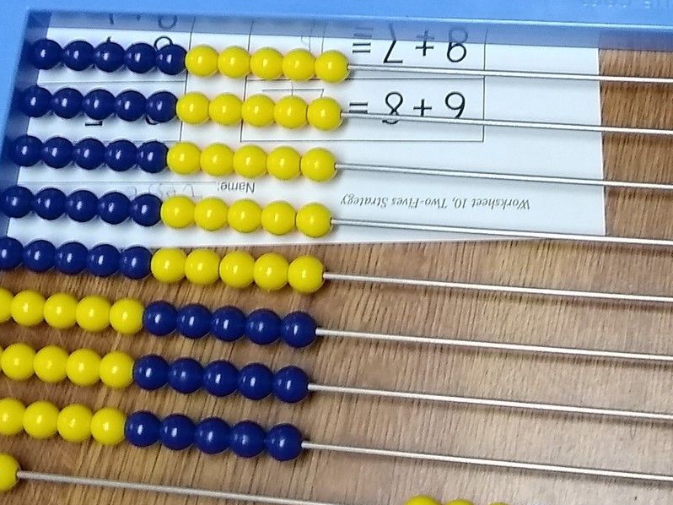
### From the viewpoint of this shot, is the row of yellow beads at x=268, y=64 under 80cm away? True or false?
True

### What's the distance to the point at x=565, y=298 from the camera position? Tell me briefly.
Close to 47.1cm.

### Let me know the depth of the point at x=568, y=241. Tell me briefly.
47.7cm or so.

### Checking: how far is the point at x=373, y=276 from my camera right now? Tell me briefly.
It's roughly 48.2cm from the lens.

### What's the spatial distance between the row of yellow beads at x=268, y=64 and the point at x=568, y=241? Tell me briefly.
Somewhere around 11.8cm.

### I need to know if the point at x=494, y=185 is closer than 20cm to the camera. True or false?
False

